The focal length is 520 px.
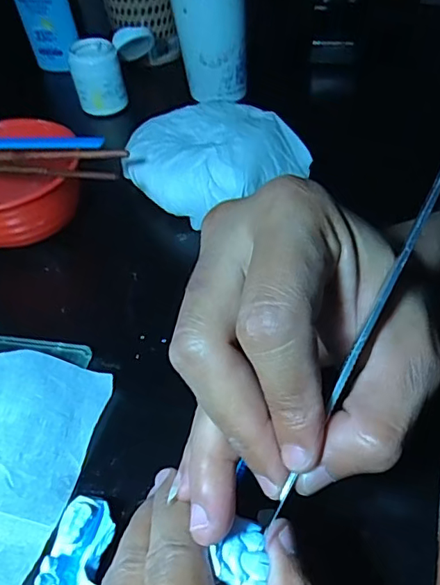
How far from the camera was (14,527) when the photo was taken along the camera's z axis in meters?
0.240

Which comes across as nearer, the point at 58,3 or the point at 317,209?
the point at 317,209

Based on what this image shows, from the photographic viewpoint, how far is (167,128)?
447 mm

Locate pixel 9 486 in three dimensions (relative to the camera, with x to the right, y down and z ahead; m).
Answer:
(-0.103, 0.097, 0.253)

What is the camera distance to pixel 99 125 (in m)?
0.560

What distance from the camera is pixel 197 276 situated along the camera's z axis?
166 millimetres

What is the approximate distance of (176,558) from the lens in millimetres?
144

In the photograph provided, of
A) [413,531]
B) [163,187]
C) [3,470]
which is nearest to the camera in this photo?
[413,531]

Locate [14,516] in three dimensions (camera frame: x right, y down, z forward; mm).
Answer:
(-97, 107, 241)

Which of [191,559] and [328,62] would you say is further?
[328,62]

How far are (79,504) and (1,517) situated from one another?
4.1 cm

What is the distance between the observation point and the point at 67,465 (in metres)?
0.270

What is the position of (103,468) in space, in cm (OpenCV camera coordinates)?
(-6.1, 9.4, 26.8)

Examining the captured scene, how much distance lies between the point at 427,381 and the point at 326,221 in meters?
0.059

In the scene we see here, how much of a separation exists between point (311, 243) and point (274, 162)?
276 millimetres

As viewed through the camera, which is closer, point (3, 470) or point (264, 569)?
point (264, 569)

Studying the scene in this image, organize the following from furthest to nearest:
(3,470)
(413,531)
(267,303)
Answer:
1. (3,470)
2. (413,531)
3. (267,303)

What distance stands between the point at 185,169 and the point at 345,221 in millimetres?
250

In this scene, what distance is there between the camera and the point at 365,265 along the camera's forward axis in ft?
0.549

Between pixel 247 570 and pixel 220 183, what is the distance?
292mm

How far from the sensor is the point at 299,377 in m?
0.142

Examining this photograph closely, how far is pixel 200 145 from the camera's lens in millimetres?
413

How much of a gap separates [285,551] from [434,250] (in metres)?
0.136
